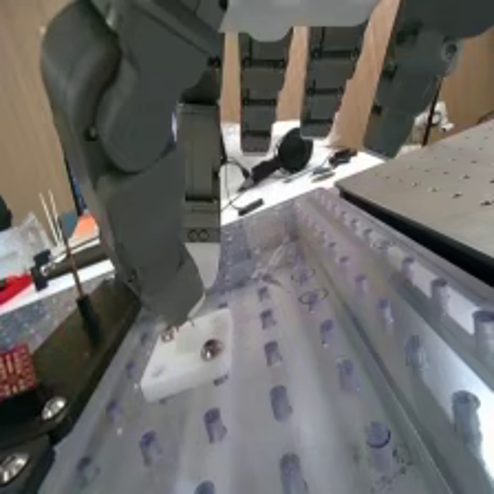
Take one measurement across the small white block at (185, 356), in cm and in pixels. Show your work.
Real size ~ 4.0 cm
Edges: (144, 373), (230, 338)
Size in the image = sqrt((230 - 144)**2 + (373 - 338)**2) = 93 px
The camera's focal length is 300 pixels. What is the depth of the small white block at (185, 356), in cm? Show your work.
Distance from the camera = focal length * real size / size in the image = 300 * 4.0 / 93 = 12.9 cm
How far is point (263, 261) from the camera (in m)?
0.221
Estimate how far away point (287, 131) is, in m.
1.030
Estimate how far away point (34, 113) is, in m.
2.644
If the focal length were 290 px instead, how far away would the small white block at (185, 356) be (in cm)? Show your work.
Distance from the camera = focal length * real size / size in the image = 290 * 4.0 / 93 = 12.5 cm
